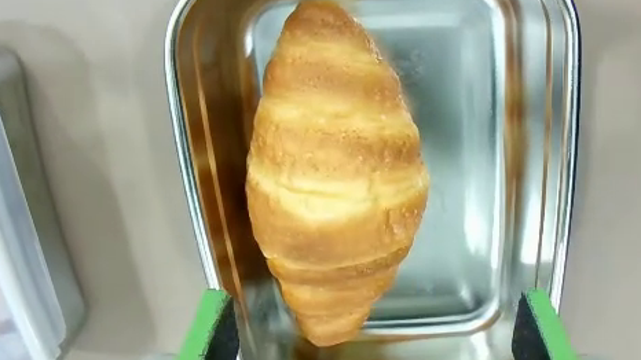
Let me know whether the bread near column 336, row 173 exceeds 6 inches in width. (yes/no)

No.

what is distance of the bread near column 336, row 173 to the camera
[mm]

162 millimeters.

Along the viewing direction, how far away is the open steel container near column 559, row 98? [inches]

6.0 inches.

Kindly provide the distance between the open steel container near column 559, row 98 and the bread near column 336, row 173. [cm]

7.7 centimeters.

